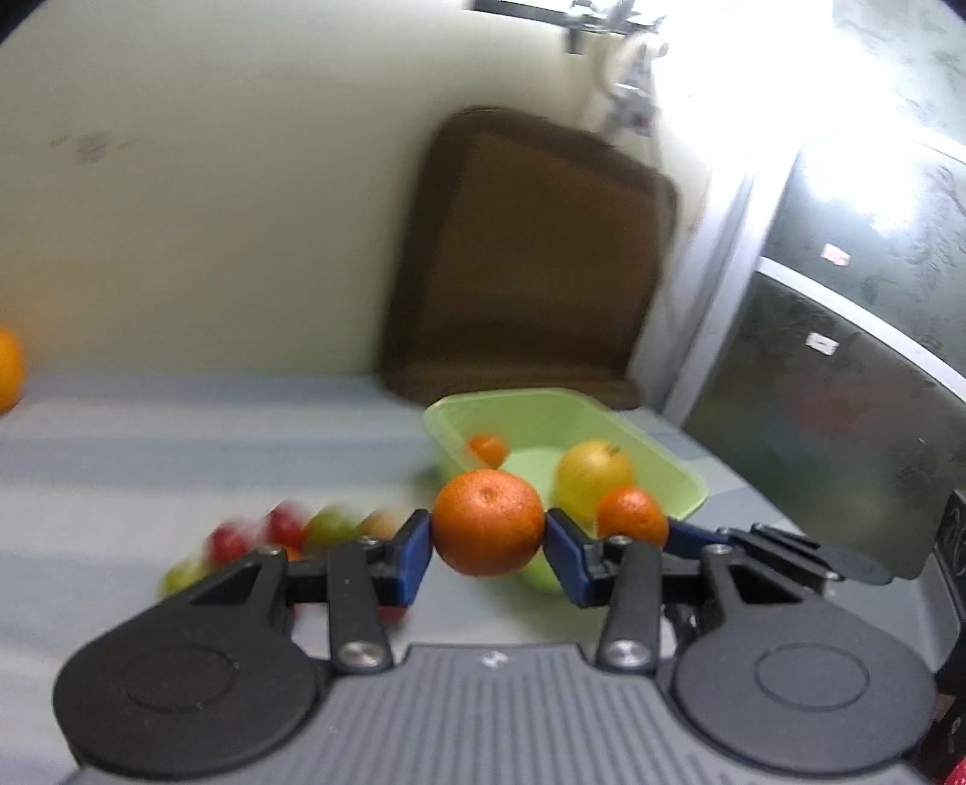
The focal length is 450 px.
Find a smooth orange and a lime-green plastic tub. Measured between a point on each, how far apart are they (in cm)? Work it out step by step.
Smooth orange: pixel (488, 513), depth ≈ 13.5 cm
Lime-green plastic tub: pixel (541, 423), depth ≈ 40.4 cm
Gap across the image ≈ 5.0 cm
Depth gap = 40.4 - 13.5 = 26.9 cm
Total distance = √(gap across the image² + depth gap²) = √(5.0² + 26.9²) = 27.4 cm
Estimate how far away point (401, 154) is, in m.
0.360
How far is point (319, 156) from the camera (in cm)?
32.6
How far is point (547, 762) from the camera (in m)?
0.039
